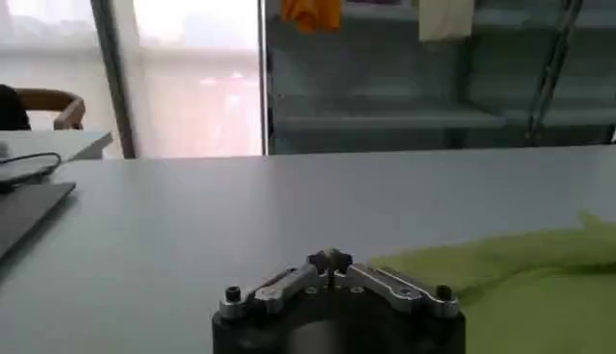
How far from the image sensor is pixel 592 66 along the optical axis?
1.584 meters

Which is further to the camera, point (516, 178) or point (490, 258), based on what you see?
point (516, 178)

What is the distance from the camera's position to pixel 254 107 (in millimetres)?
1620

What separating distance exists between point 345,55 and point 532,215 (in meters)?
1.169

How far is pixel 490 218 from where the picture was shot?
37.9 cm

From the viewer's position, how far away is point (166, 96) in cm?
156.0

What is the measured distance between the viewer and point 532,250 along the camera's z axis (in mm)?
300

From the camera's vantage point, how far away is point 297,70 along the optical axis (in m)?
1.384

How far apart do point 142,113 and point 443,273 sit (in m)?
1.667

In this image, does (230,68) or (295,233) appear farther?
(230,68)

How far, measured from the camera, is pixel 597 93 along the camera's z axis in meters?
1.651

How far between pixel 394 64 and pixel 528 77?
2.051 feet

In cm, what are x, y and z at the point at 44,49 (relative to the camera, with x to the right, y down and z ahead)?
(-119.9, -59.7, 143.1)

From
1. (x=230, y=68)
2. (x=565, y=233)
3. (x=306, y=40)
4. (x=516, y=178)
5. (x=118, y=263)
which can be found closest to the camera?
(x=118, y=263)

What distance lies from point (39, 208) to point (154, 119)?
138.9cm

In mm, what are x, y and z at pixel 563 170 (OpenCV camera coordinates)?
(434, -18, 537)

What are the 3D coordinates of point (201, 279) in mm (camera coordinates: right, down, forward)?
(-92, 84, 271)

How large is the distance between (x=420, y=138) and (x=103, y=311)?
1.531 meters

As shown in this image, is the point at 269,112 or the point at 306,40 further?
the point at 306,40

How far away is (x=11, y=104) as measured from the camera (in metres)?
1.272

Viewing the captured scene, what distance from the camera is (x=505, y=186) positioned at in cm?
47.0

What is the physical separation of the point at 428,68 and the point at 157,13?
126.3 centimetres

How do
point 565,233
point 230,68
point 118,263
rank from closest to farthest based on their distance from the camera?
point 118,263
point 565,233
point 230,68
